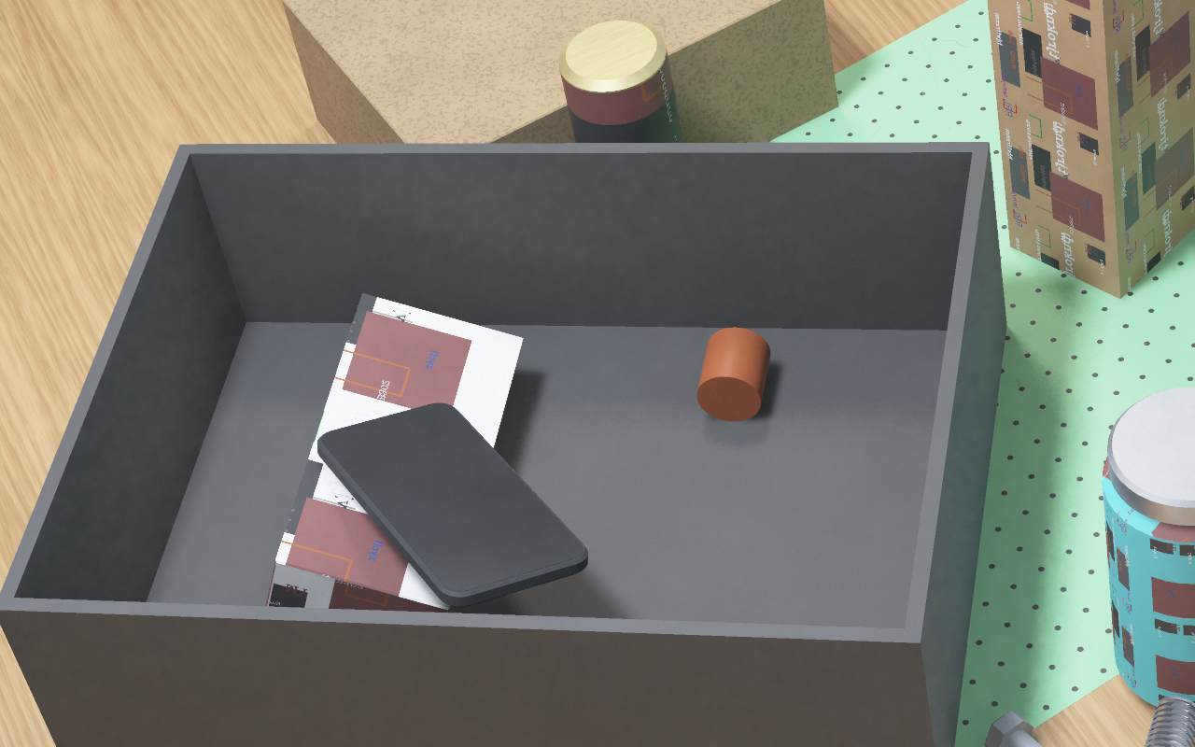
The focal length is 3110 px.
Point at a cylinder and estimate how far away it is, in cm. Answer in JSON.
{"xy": [734, 374], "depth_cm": 148.7}
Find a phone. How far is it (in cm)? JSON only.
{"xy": [452, 504], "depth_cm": 139.9}
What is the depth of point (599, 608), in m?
1.438
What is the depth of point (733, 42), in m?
1.597
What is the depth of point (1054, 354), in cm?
150.9
